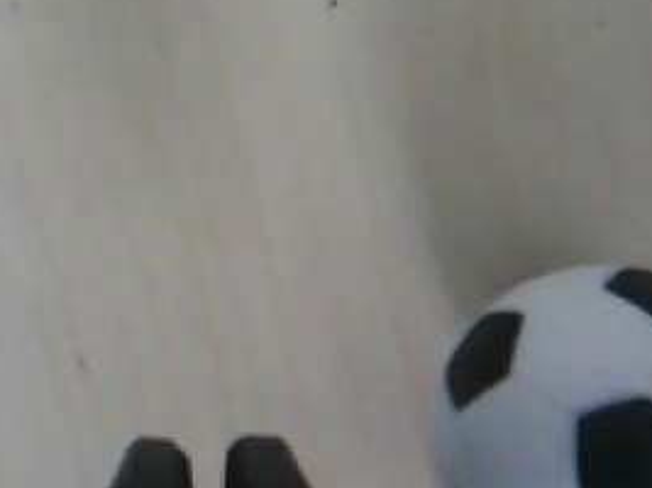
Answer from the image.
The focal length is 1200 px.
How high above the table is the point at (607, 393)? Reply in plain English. Its height is 1.2 inches.
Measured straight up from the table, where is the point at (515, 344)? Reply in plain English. It's 1.0 inches up.
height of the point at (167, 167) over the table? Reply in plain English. Its height is 0.0 inches.
